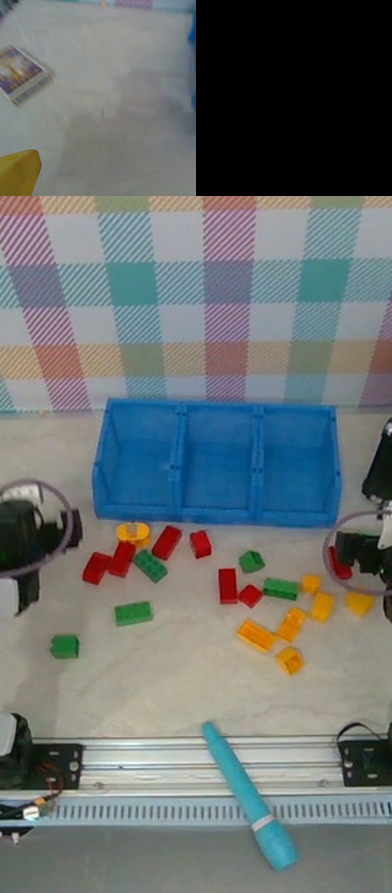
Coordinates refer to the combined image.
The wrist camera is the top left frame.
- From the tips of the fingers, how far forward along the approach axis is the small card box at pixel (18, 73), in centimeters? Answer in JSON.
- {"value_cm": 14.3}
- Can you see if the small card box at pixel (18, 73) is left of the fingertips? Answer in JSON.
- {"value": true}
